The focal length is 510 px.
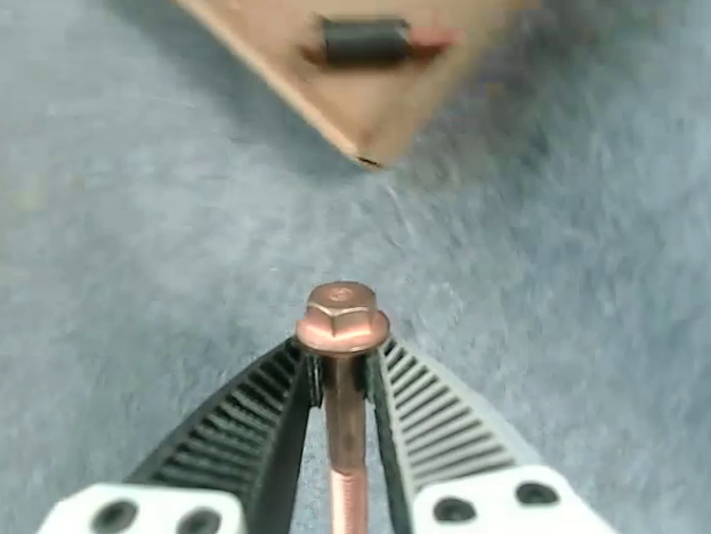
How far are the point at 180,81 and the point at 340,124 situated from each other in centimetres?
10.0

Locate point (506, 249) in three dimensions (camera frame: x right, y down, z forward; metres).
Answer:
(0.066, -0.008, 0.225)

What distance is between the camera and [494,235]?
0.225 metres

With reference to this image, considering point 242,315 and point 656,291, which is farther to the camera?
point 242,315

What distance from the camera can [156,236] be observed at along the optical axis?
0.889 ft

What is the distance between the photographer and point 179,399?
0.918 ft

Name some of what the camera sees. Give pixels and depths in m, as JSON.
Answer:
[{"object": "copper-coloured bolt", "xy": [341, 386], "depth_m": 0.121}]

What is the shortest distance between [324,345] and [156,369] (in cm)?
19.7

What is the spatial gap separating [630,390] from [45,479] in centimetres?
32.7

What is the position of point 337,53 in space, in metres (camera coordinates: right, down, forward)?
(-0.008, -0.089, 0.214)

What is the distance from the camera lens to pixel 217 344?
0.884 feet

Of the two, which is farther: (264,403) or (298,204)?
(298,204)

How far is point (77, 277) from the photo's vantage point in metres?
0.288

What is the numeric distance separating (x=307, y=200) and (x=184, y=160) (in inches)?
2.71

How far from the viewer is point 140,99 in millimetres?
262

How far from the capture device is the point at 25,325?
0.302 metres

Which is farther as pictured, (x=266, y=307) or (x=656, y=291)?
(x=266, y=307)

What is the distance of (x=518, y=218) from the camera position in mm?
222
